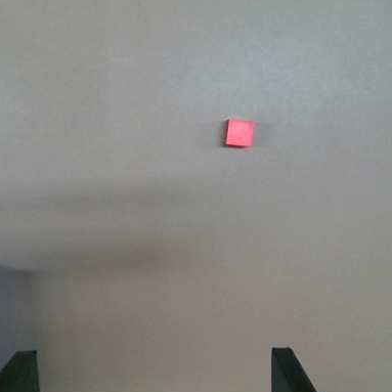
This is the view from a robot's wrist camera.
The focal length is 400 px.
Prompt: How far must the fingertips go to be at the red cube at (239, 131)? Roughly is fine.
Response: roughly 44cm

